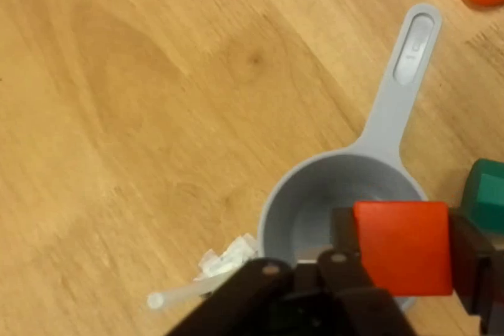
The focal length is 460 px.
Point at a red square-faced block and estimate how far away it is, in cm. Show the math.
Position in the image: (402, 227)
Endpoints: (401, 201), (404, 295)
Span in pixels = sqrt((404 - 401)**2 + (295 - 201)**2) = 94 px
Actual span ~ 3.3 cm
Depth = focal length * actual span / span in pixels = 460 * 3.3 / 94 = 16.1 cm
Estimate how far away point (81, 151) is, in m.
0.305
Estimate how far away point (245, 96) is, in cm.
29.8
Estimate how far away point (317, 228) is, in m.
0.276
